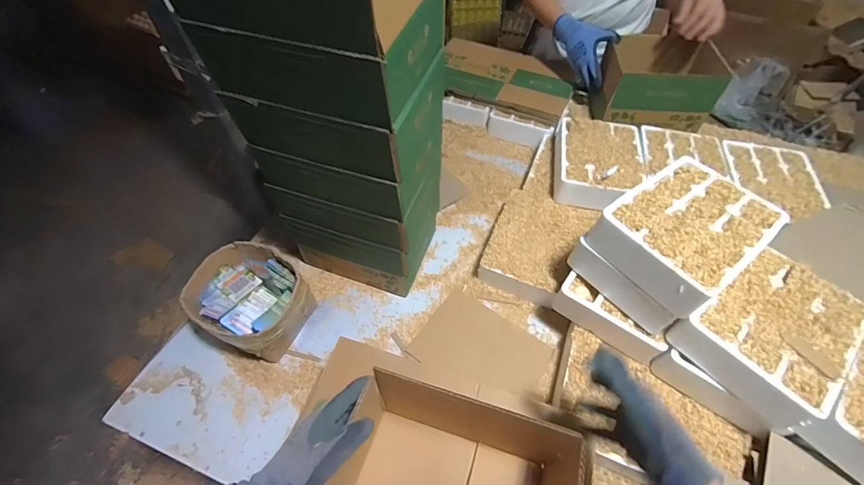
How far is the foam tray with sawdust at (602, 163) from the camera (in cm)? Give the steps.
Edge pixels: (598, 120), (598, 210)
True span: about 21.3 cm
Span in the image = 210 - 120 = 90 px
Focal length: about 380 px
Depth = focal length * true span / span in the image = 380 * 21.3 / 90 = 89.9 cm
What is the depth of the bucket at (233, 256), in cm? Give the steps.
Edge pixels: (200, 262), (301, 329)
True span: about 23.1 cm
Span in the image = sqrt((301 - 200)^2 + (329 - 262)^2) = 121 px
Depth = focal length * true span / span in the image = 380 * 23.1 / 121 = 72.5 cm
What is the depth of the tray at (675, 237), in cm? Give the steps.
Edge pixels: (727, 177), (635, 285)
True span: about 22.7 cm
Span in the image = sqrt((727 - 635)^2 + (285 - 177)^2) = 142 px
Depth = focal length * true span / span in the image = 380 * 22.7 / 142 = 60.7 cm
